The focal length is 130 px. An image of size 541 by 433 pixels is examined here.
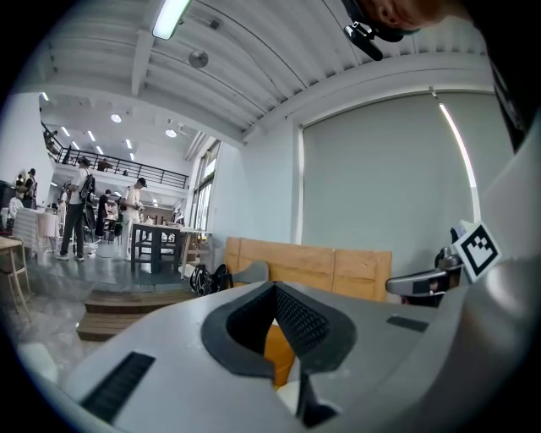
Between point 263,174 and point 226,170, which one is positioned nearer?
point 263,174

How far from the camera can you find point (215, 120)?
1.68 metres

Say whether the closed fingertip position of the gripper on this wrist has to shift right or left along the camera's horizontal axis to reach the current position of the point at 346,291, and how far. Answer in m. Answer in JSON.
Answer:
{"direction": "right", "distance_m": 0.534}

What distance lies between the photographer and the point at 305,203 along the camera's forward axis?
137.0 cm

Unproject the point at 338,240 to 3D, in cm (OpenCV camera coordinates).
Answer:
(60.6, 21.7, 108.8)

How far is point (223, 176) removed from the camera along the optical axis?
2.56m

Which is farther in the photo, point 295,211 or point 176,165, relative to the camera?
point 176,165

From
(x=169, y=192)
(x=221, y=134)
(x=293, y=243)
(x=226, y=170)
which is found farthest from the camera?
(x=169, y=192)

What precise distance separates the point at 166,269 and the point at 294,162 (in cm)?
263.2

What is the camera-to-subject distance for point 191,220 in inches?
190.39

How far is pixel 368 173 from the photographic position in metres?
0.96

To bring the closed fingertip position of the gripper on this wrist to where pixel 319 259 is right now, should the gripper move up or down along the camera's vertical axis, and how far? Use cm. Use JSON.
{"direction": "down", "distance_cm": 29.0}

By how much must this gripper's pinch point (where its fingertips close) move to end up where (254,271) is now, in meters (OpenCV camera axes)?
(-0.209, 0.538, 1.190)

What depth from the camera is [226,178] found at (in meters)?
2.45

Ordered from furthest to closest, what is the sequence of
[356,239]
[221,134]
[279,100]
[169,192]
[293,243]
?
[169,192] > [221,134] > [279,100] > [293,243] > [356,239]

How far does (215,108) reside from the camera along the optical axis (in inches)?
59.76

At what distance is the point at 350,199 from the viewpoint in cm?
105.8

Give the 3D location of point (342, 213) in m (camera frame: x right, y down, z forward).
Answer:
(0.649, -0.033, 1.093)

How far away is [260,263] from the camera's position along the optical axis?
131.8 centimetres

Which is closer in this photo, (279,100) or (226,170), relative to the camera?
(279,100)

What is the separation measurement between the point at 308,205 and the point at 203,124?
193.8 centimetres

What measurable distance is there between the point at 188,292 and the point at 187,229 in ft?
2.91

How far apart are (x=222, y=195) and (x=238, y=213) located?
791 mm

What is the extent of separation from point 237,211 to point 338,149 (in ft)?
5.23

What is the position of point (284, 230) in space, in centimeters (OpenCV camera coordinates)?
(12.1, 13.8, 129.6)

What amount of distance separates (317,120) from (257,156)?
38.84 inches

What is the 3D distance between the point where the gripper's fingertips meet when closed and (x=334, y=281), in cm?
98.6
